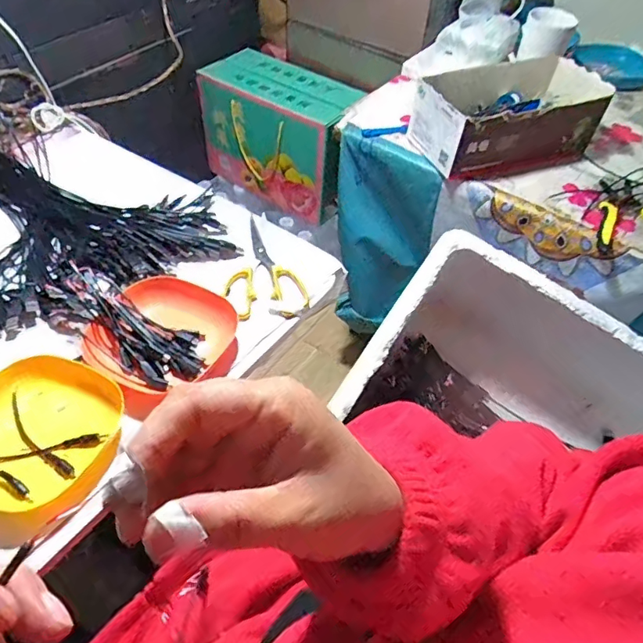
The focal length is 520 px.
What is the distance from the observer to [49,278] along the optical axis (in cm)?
59.3

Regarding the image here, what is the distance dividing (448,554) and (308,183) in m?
0.900

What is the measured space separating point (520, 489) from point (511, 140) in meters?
0.542

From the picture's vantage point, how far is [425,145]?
75.8 centimetres

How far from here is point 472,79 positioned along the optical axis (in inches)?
30.33

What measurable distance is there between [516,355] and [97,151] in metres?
0.710

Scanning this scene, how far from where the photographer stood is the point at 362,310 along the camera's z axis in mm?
991

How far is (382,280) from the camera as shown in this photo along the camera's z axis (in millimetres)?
933

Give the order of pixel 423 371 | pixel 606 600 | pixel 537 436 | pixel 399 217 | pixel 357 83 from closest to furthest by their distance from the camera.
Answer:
pixel 606 600
pixel 537 436
pixel 423 371
pixel 399 217
pixel 357 83

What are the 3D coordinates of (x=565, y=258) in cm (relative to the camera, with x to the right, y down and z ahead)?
(34.0, -8.8, 72.1)

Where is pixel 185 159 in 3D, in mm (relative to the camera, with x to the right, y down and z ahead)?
(-297, -354, 1135)

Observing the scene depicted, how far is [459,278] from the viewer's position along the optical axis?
0.718 m

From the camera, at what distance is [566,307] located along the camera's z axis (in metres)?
0.632

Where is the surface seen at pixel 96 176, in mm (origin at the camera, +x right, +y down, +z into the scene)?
(-326, -210, 752)

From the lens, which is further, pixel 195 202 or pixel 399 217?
pixel 399 217

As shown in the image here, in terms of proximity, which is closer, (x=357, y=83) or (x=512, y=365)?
(x=512, y=365)

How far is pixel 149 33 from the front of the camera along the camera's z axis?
910mm

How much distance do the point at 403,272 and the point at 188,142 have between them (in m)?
0.566

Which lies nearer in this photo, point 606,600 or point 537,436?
point 606,600

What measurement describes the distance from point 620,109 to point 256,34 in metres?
0.739

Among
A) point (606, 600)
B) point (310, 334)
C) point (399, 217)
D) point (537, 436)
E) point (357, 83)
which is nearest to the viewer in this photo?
point (606, 600)

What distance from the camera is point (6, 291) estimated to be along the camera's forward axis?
1.902 feet

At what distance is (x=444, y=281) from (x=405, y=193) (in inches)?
6.31
